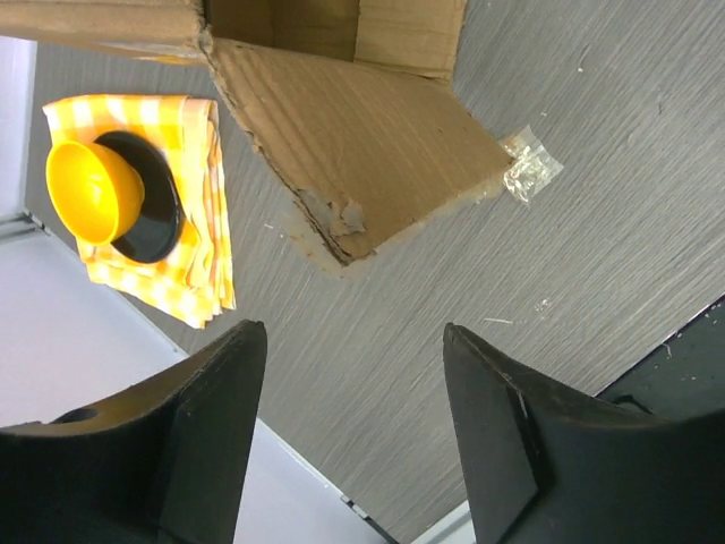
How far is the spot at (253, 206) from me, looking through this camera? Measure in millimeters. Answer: Roughly 459 millimeters from the viewpoint.
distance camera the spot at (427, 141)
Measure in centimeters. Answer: The spot at (427, 141) sits about 19.2 centimeters away.
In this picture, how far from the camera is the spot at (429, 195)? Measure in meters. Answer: It's roughly 0.167 meters from the lens.
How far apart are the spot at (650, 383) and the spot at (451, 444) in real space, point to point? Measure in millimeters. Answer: The distance is about 192 millimeters.
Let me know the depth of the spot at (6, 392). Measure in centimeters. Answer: The camera is 51.0 centimeters from the spot at (6, 392).
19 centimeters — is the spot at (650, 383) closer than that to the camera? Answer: no
